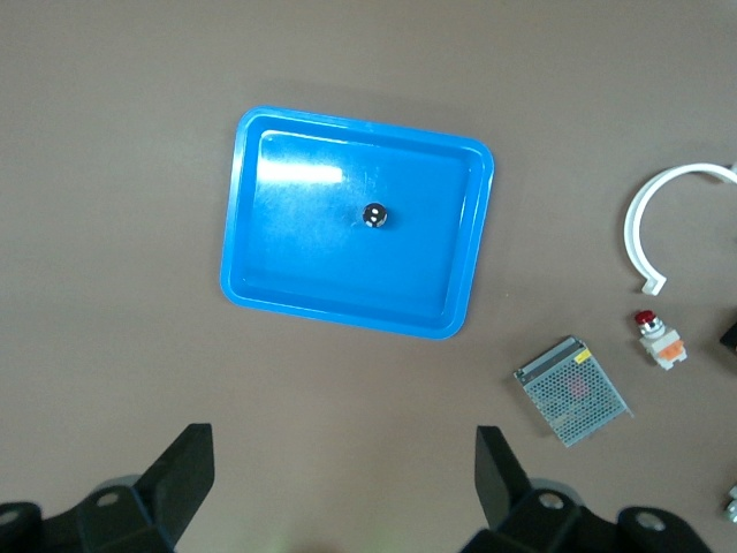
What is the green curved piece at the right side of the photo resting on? The curved piece is white, not green; it rests on the plain grey-brown surface.
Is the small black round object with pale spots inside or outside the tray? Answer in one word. Inside
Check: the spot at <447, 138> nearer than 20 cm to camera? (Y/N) N.
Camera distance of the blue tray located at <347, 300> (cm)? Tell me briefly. Depth: 62.6 cm.
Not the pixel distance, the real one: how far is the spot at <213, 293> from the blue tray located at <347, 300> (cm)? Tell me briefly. About 19.0 cm.
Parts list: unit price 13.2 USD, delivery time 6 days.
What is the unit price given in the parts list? The unit price is 13.2 USD.
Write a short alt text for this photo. A robot gripper's view of a plain surface with a blue tray, a perforated metal box and a few other small parts.
